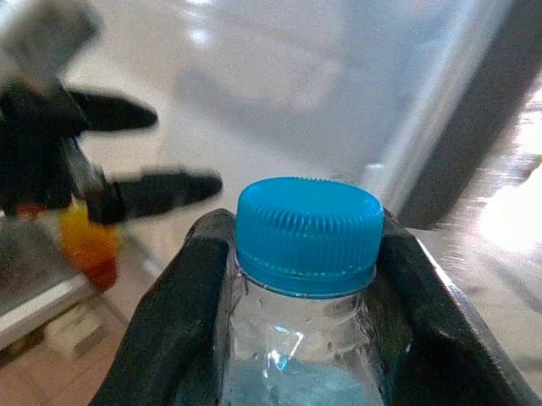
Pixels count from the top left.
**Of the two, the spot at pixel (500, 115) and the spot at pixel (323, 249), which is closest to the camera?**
The spot at pixel (323, 249)

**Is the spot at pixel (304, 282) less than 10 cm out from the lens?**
Yes

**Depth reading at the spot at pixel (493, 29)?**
Approx. 16.0 cm

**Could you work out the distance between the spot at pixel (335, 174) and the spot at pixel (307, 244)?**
Approx. 20.5 cm

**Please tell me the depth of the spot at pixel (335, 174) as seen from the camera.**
Approx. 25.9 cm

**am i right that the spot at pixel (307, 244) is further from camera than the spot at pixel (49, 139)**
No

